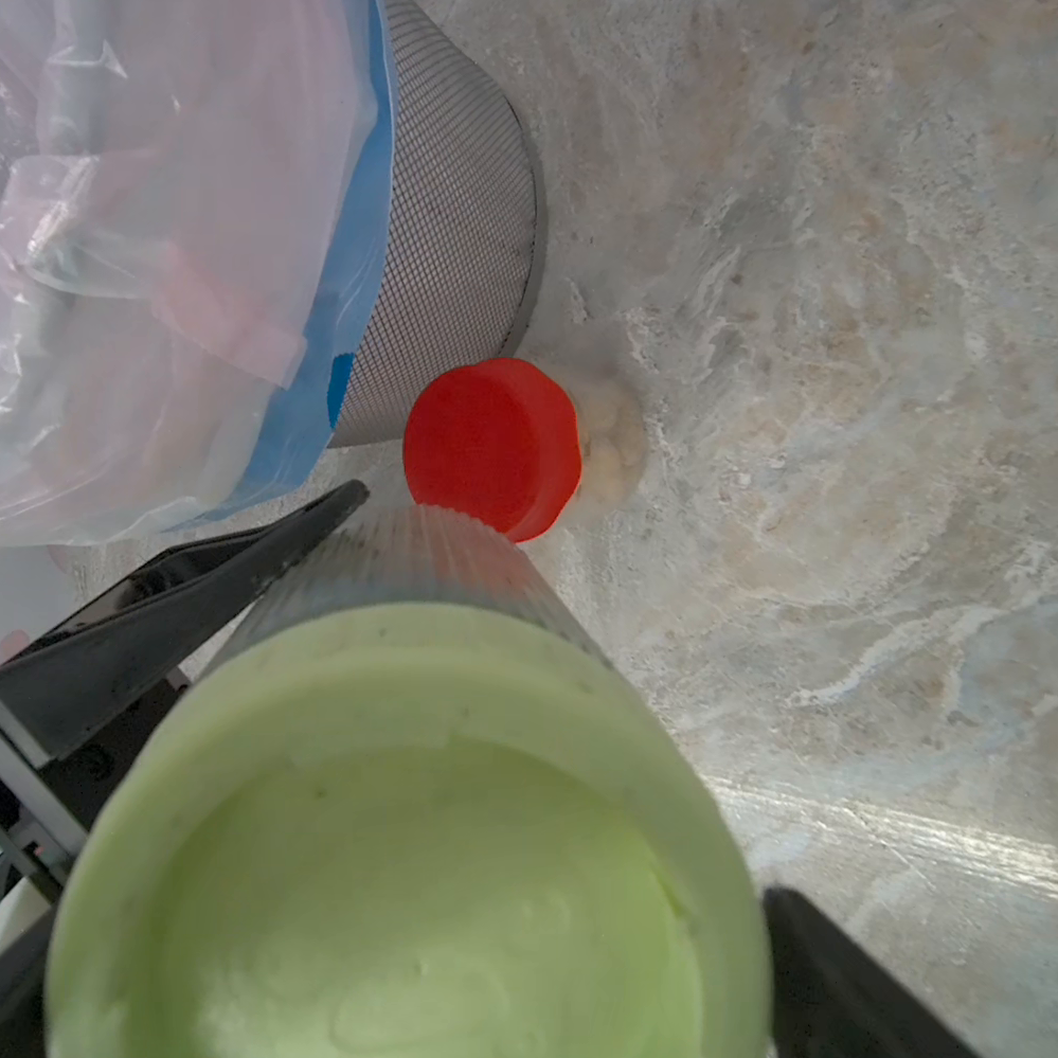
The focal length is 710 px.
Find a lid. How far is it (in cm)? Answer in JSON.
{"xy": [491, 432], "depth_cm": 27.7}
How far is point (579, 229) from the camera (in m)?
0.382
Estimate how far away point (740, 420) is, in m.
0.347
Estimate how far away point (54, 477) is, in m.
0.196
